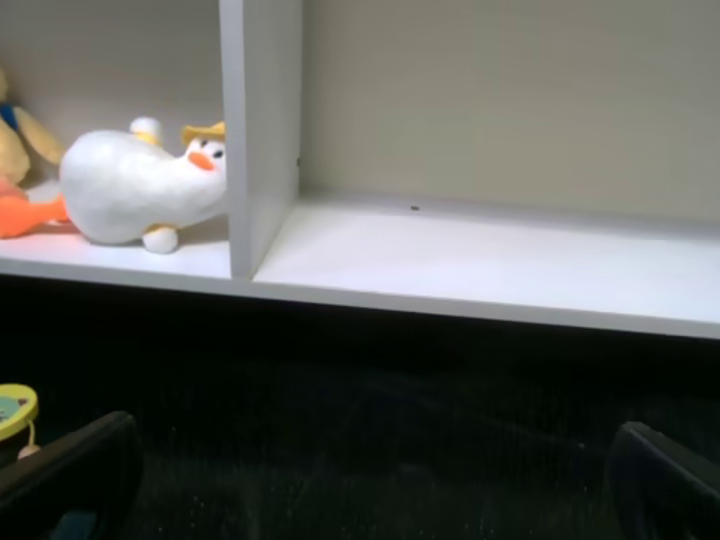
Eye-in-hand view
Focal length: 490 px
Tell me the distance from the camera to point <420, 411>. (Unit: centimetres)

34.2

Tell me the distance from the camera to the divider panel located at <258, 135>. (Unit: centimetres)

30.8

Tell me the distance from the camera to point <251, 435>. (Unit: centimetres)

31.6

Tell me the distance from the camera to point <311, 138>. (Unit: centimetres)

45.8

